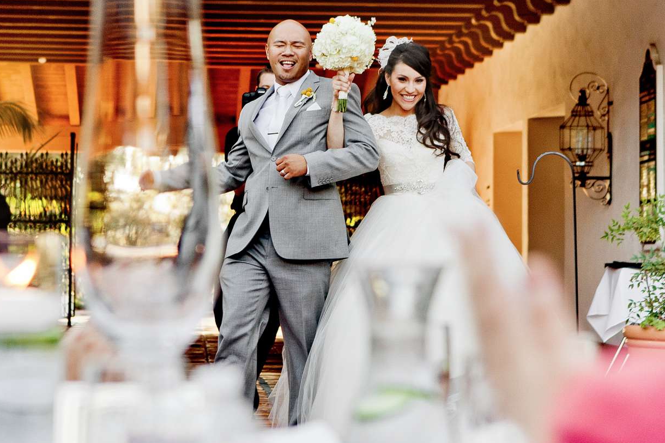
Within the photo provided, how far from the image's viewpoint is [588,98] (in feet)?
26.6

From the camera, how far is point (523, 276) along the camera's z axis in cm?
423

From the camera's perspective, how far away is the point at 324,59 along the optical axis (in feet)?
15.6

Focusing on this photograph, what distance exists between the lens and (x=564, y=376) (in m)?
0.75

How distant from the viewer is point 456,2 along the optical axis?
351 inches

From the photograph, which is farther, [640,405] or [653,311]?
[653,311]

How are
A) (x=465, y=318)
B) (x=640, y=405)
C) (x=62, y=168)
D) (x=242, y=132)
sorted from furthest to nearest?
(x=62, y=168), (x=242, y=132), (x=465, y=318), (x=640, y=405)

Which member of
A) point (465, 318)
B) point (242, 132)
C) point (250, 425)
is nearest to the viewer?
point (250, 425)

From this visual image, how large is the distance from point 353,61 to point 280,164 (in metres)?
0.75

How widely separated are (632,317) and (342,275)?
2.05 m

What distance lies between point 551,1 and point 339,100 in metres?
4.38

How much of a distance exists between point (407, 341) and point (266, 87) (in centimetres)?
404

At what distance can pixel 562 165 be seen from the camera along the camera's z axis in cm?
1024

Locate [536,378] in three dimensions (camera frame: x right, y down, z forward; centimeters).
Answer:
(14, 11, 76)

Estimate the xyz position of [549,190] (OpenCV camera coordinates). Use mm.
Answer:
(2179, -314, 10810)

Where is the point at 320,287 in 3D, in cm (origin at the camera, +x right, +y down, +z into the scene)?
(-5, 26, 437)

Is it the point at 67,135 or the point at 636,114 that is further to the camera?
the point at 67,135

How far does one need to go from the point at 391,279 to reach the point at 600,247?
7681 mm

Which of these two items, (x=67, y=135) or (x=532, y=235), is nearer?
(x=532, y=235)

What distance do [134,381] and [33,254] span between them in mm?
168

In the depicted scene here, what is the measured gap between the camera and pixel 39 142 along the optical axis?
16998mm

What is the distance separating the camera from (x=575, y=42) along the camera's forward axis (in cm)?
824

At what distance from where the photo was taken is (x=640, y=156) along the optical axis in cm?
701
